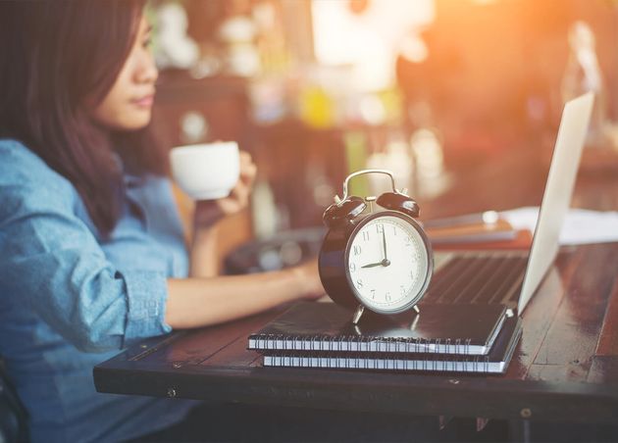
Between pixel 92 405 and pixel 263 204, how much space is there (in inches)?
134

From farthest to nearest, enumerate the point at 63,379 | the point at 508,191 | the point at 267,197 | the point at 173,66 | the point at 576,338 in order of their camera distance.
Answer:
1. the point at 267,197
2. the point at 173,66
3. the point at 508,191
4. the point at 63,379
5. the point at 576,338

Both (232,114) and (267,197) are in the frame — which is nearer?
(232,114)

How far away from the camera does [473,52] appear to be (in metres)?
5.30

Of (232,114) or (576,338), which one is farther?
(232,114)

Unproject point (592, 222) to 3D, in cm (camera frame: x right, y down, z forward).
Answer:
(59, 0, 159)

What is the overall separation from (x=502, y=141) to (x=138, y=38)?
4.01 m

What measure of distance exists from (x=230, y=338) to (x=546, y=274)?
529 millimetres

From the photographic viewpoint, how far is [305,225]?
4.54 meters

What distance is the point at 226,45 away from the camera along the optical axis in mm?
4148

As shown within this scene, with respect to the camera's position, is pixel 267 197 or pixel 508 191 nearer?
pixel 508 191

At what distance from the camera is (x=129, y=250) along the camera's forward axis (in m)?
1.31

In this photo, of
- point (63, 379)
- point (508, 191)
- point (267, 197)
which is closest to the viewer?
point (63, 379)

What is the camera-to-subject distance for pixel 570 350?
0.84m

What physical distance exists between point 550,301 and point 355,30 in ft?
22.0

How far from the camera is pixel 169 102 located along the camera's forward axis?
347 centimetres

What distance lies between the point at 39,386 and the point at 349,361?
61 centimetres

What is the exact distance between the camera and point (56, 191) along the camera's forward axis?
44.5 inches

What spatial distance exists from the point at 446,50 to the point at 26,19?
4.20 meters

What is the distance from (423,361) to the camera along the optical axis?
784 mm

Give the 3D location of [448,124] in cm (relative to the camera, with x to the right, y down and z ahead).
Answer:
(103, -71, 566)

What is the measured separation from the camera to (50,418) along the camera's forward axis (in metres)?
1.19

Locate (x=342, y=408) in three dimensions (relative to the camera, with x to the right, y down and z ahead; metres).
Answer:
(0.03, 0.19, 0.79)
